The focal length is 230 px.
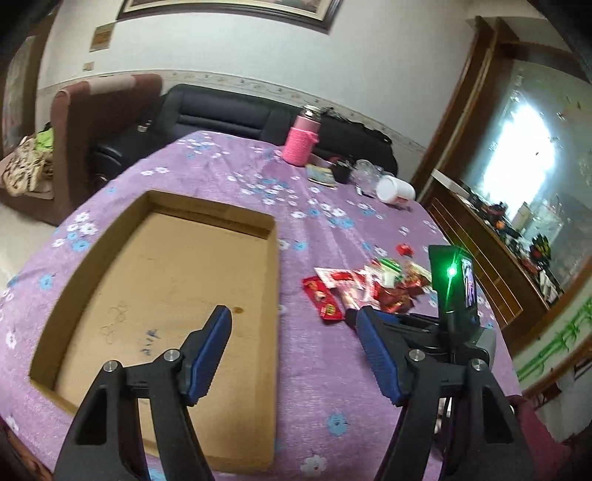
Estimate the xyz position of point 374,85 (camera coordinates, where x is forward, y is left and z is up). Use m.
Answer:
(1.383, -0.642, 1.303)

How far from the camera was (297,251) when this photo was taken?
0.350 m

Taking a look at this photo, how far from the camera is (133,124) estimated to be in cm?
112.3

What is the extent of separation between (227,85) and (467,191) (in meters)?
1.931

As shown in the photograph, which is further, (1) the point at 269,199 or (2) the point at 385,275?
(1) the point at 269,199

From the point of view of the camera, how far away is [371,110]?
60.13 inches

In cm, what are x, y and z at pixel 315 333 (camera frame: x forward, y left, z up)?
(24.9, -2.4, -9.7)

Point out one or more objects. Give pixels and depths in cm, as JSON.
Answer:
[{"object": "cardboard tray", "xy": [170, 207], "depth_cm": 30.2}]

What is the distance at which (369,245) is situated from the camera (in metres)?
0.416

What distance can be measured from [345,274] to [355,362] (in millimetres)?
134

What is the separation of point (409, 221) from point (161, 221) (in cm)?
64.2

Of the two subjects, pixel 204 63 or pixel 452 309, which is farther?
pixel 204 63

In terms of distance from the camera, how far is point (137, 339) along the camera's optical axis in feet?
0.537

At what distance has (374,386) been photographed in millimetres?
212

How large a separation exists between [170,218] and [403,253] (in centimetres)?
45.3

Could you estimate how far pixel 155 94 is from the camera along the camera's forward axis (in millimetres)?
1217

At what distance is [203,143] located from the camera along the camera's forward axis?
566 millimetres
